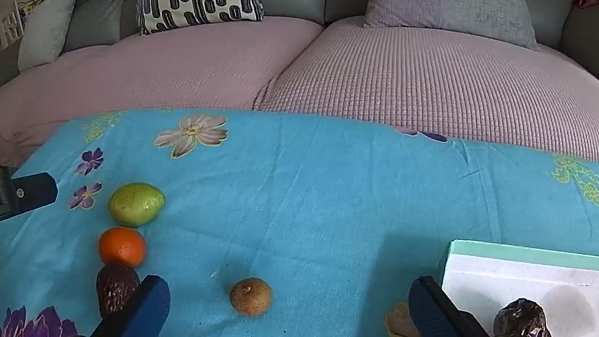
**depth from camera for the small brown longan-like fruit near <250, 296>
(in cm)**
17.9 cm from the camera.

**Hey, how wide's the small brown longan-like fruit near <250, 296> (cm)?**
About 2.6 cm.

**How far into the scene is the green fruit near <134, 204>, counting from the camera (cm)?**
Depth: 24.2 cm.

